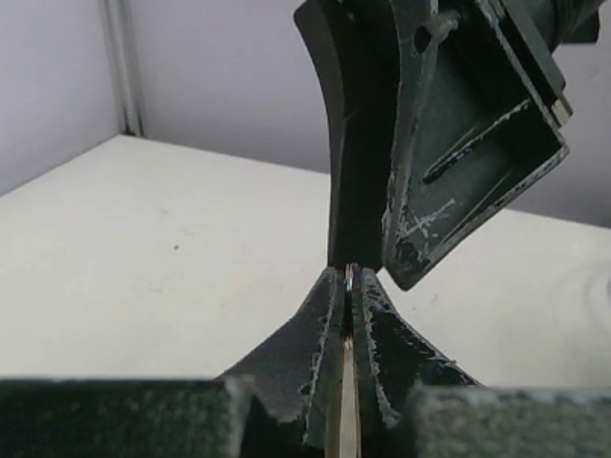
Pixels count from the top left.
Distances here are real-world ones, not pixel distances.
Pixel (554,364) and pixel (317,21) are 364 millimeters apart.
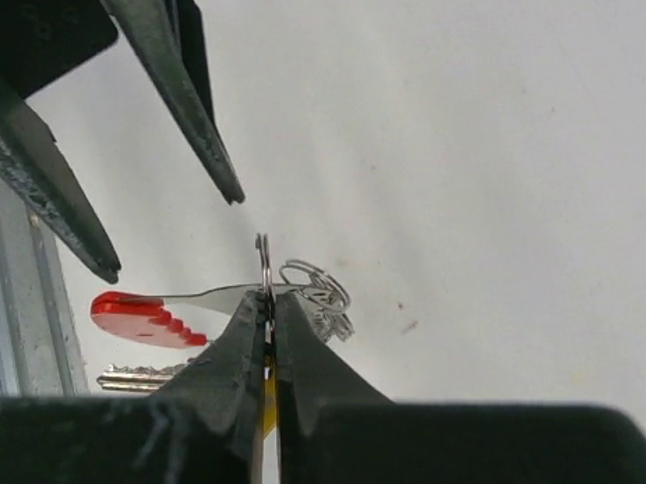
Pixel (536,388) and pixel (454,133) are 202 millimeters apart.
